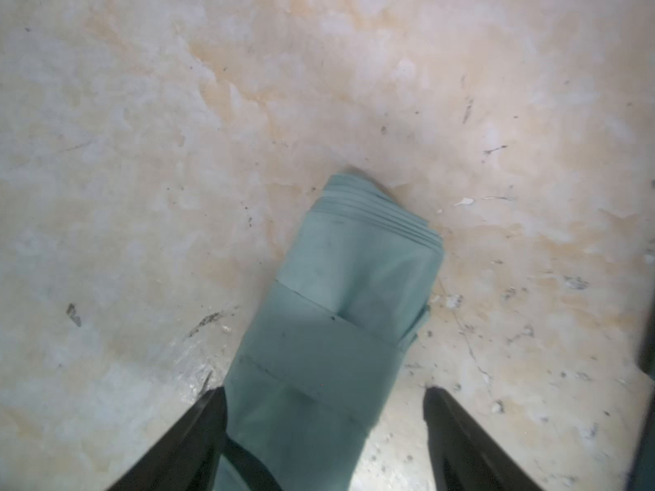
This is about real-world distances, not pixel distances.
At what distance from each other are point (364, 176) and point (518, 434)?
0.16 m

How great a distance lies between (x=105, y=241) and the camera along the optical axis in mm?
146

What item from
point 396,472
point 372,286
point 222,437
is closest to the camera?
point 222,437

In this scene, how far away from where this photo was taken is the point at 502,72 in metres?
0.17

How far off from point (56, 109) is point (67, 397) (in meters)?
0.14

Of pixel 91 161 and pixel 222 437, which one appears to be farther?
pixel 91 161

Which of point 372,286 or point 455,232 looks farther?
point 455,232

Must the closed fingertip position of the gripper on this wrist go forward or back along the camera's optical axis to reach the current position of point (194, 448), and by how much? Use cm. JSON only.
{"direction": "back", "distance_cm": 2.1}

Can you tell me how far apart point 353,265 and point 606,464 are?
7.18 inches

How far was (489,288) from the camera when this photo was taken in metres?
0.16

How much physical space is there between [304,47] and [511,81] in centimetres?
13.1

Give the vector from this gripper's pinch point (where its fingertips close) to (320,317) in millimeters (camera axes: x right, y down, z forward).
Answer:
(-4, -23, 21)

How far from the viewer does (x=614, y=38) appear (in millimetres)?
181

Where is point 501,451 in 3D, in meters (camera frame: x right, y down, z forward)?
(0.043, 0.047, 0.066)

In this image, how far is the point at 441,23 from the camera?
174 mm

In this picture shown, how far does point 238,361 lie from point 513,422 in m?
0.15

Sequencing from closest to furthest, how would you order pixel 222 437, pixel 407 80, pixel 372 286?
pixel 222 437
pixel 372 286
pixel 407 80

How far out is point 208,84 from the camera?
0.16m

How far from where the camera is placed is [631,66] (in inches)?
7.06

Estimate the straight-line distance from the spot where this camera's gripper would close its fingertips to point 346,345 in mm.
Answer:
24

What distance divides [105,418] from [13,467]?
0.04m

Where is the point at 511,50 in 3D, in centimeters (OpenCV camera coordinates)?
(11.9, -11.8, 17.5)

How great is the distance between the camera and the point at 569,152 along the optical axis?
0.555 ft

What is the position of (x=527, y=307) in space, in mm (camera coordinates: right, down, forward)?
(116, 34, 156)

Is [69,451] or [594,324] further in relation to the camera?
[594,324]

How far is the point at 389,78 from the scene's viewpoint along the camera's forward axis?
167 mm

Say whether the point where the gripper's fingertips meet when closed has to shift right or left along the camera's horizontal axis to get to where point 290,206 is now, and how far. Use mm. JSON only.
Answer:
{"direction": "left", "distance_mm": 22}
